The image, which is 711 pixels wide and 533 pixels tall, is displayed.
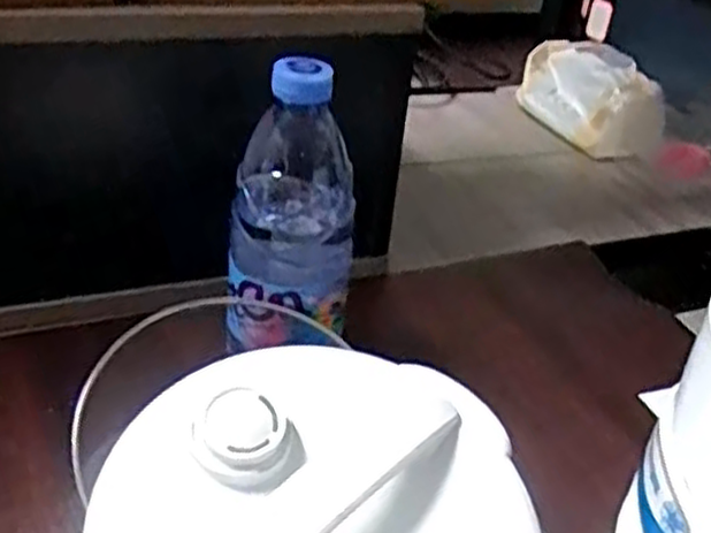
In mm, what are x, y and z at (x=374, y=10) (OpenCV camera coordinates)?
(12, -166, 565)

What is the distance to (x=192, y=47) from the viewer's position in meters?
0.525

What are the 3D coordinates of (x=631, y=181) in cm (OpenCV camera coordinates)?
(28.6, -8.8, 90.5)

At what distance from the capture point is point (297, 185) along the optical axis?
481 millimetres

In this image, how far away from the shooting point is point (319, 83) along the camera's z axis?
0.453m

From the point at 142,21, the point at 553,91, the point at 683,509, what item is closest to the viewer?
the point at 683,509

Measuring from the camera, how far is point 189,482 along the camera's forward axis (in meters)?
0.388

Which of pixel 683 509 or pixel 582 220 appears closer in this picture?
pixel 683 509

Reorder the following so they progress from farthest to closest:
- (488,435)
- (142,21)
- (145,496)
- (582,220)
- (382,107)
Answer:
(582,220), (382,107), (142,21), (488,435), (145,496)

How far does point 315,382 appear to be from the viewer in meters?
0.431

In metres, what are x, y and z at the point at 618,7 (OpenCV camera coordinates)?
(0.323, -0.318, 1.072)

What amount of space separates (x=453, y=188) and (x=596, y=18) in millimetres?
378

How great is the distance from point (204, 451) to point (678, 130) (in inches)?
28.97

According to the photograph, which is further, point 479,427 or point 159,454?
point 479,427

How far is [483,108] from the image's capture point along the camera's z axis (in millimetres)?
1084

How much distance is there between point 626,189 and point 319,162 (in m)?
0.520

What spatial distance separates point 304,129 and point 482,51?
2.845 feet

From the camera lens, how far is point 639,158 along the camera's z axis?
0.930 m

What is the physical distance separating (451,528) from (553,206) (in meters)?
0.542

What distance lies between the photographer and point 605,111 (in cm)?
91.6

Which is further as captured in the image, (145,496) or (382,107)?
(382,107)

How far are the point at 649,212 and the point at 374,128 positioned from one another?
40.2cm

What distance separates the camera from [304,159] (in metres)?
0.472
